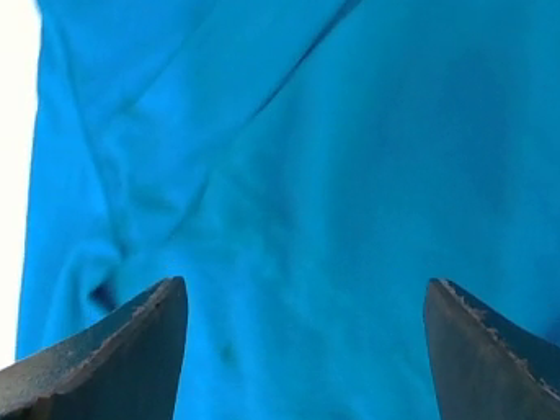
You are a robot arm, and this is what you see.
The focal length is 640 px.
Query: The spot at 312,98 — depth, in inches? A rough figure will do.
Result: 9 in, roughly.
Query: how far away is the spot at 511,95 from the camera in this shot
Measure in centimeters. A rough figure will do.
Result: Roughly 21 cm.
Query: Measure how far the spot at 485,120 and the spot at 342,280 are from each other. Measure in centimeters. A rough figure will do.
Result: Best guess: 8 cm.
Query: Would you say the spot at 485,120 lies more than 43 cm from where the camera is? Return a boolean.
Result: false
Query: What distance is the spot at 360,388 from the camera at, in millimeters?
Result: Estimated at 241 mm.
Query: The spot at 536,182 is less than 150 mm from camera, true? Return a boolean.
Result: false
